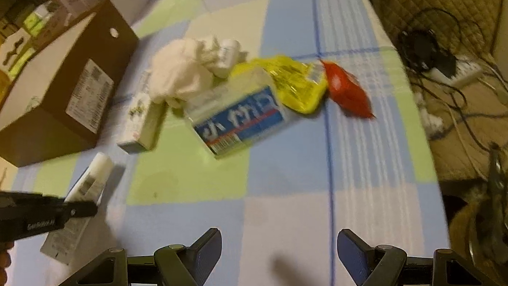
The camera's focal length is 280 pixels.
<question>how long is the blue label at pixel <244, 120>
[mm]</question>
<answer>76</answer>
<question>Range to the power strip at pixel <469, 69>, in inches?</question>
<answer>23</answer>
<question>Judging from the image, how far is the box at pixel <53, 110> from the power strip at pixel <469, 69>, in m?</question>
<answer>0.89</answer>
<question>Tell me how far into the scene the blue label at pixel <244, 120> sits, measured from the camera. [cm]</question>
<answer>25</answer>
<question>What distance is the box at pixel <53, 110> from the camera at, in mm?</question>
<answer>262</answer>
